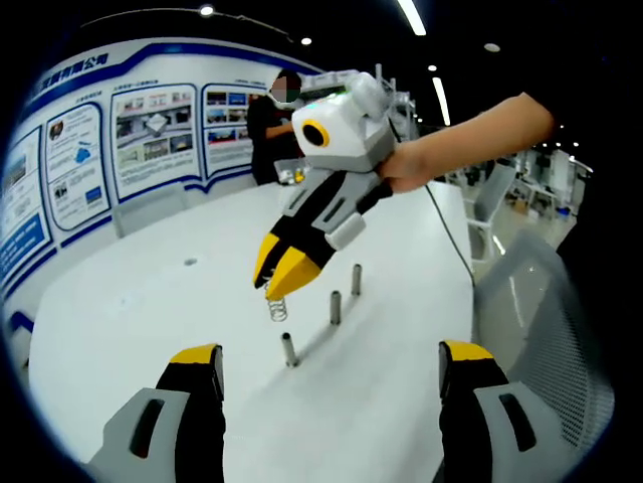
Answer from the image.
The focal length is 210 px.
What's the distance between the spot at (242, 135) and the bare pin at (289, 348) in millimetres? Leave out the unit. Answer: 2650
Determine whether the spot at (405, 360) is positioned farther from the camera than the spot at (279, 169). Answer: no
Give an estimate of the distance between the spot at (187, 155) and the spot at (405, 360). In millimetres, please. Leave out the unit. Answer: 2389
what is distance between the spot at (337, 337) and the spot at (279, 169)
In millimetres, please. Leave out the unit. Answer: 1392
